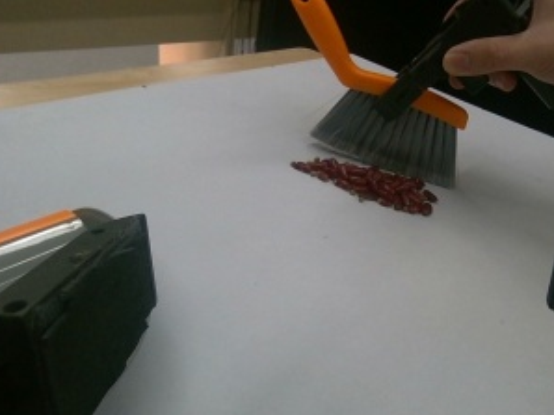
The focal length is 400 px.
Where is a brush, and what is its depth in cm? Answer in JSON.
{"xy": [406, 144], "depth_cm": 38.5}
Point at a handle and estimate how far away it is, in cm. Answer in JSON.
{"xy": [365, 80], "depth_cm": 35.0}
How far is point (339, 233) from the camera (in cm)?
29.3
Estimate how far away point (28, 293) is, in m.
0.061
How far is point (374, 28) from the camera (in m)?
1.061
